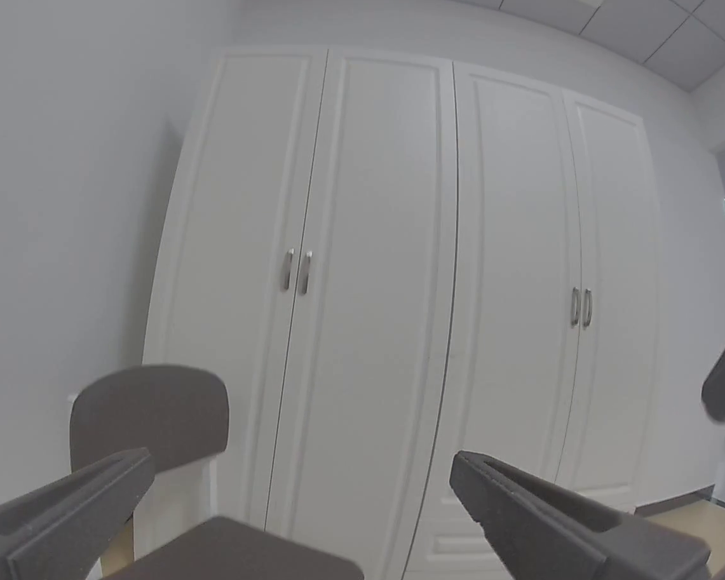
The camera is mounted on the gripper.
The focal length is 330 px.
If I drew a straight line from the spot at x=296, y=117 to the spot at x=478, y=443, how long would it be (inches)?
Around 40.1 inches.

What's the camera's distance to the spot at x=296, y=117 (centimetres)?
Approximately 86.3 centimetres.

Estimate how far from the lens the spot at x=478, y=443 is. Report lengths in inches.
I'd say 31.8 inches.

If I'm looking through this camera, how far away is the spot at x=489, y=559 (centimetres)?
77.7 centimetres.

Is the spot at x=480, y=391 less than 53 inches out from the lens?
yes

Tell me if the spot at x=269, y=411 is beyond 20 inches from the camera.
yes

